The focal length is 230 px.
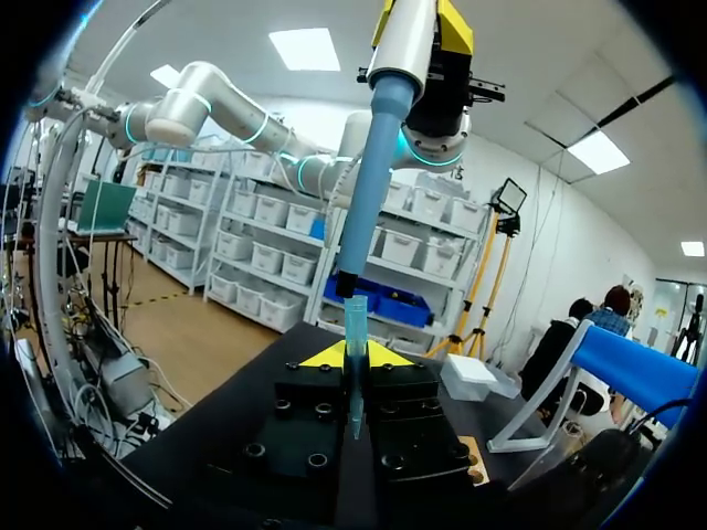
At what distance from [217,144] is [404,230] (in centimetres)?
226.7

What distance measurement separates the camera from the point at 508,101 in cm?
138.0

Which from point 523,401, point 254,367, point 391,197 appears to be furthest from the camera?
point 391,197

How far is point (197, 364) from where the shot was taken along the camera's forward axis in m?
1.140

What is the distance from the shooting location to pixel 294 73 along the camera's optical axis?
1.912 m

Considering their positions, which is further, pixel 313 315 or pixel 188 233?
pixel 188 233

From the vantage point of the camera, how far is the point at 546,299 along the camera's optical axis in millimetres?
2098

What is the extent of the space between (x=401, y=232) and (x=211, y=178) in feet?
7.970

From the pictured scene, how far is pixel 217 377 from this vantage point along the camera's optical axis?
113.1 centimetres

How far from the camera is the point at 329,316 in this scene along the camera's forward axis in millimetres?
2121

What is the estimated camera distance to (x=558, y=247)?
2062 mm

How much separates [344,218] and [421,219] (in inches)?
24.01

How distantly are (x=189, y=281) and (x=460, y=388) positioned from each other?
2672mm

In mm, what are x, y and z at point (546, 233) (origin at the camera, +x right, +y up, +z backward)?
(2217, 298, -2083)

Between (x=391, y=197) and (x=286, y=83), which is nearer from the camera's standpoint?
(x=391, y=197)

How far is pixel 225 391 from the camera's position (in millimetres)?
281

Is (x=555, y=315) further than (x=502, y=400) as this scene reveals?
Yes

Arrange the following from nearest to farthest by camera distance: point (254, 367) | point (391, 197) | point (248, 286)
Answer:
point (254, 367) < point (391, 197) < point (248, 286)

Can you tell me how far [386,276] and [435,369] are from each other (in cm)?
177.9

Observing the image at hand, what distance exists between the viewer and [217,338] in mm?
1535

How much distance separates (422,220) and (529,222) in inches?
58.36

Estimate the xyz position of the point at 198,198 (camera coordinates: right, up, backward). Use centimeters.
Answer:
(-170.4, 64.6, -200.2)

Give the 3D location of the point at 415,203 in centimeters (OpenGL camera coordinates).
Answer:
(46.4, 44.4, -180.7)
